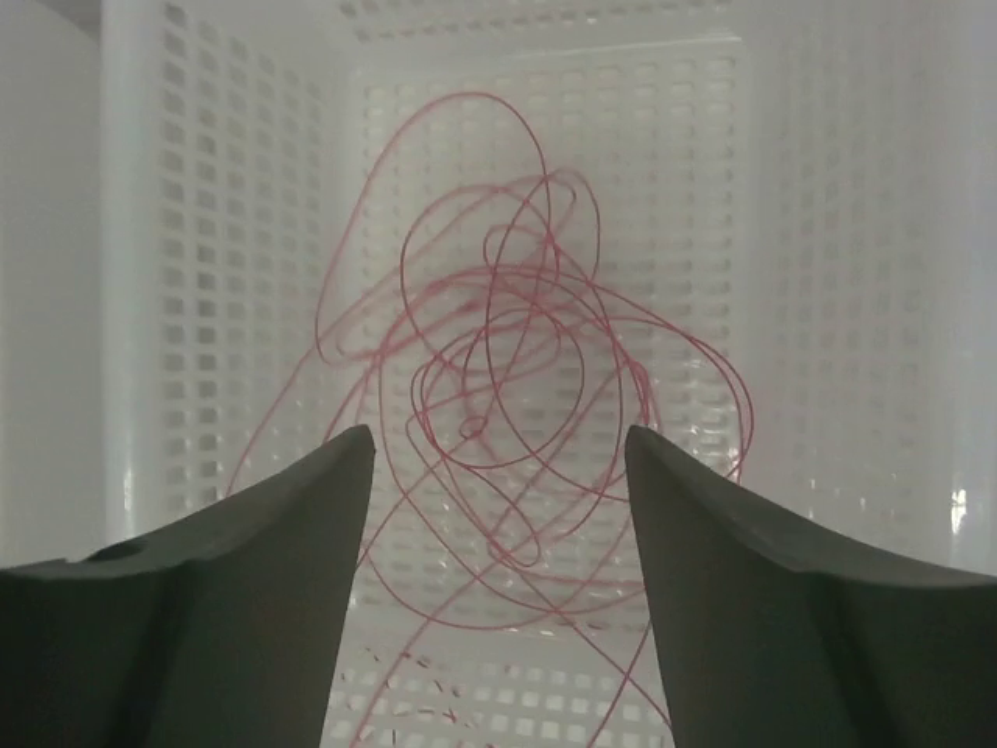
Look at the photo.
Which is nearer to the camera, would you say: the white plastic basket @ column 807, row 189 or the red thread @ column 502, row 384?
the white plastic basket
